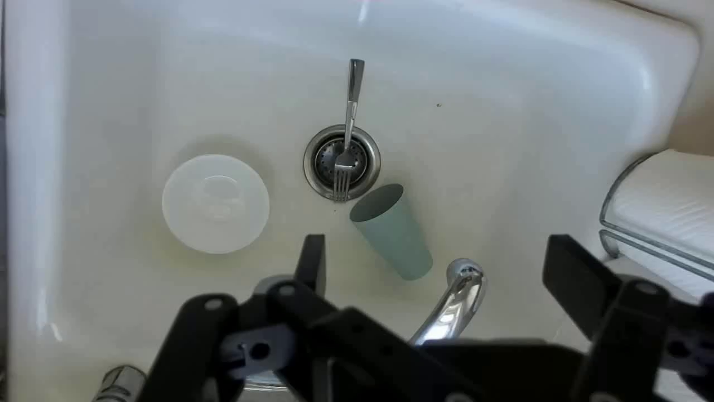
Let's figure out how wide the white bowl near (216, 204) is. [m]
0.14m
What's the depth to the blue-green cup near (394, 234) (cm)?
57cm
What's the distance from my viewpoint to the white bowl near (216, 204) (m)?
0.56m
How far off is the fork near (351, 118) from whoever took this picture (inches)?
23in
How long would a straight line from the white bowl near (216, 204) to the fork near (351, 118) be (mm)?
223mm
